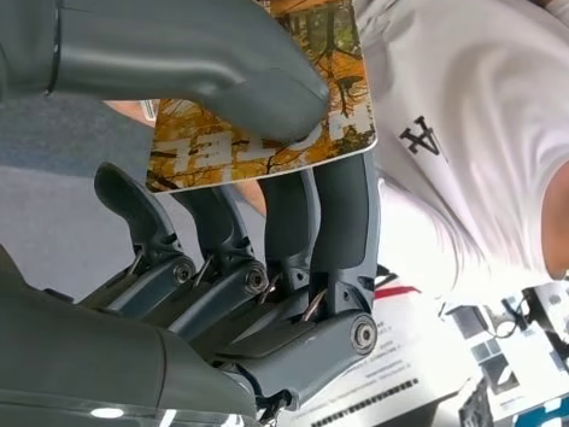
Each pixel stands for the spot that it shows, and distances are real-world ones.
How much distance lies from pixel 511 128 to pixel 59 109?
1335mm

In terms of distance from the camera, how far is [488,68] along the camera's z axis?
0.67 m

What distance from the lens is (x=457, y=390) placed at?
17.702 feet

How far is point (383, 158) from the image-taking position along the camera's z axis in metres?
0.73

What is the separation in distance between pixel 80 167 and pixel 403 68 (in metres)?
1.44

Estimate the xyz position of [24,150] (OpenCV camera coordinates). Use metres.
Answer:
(-0.799, -0.193, 1.664)

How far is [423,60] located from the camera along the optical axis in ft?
2.29

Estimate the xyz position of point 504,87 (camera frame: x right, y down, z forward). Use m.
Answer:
(0.285, -0.163, 0.662)

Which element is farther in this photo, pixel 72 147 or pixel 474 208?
pixel 72 147

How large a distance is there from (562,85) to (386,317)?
5551 mm

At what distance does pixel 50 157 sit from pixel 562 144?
1.57 m

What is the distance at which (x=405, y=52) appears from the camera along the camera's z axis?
2.309ft

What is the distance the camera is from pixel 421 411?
5.46 m

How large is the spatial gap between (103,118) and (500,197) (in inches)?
53.53

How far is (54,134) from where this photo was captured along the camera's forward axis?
5.463ft

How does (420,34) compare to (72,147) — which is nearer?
(420,34)

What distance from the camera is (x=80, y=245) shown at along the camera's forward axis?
7.678 feet

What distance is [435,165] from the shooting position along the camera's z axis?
69.7 centimetres

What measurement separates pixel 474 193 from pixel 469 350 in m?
5.33

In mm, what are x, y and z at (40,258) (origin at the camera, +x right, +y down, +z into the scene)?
(-1046, 198, 2291)
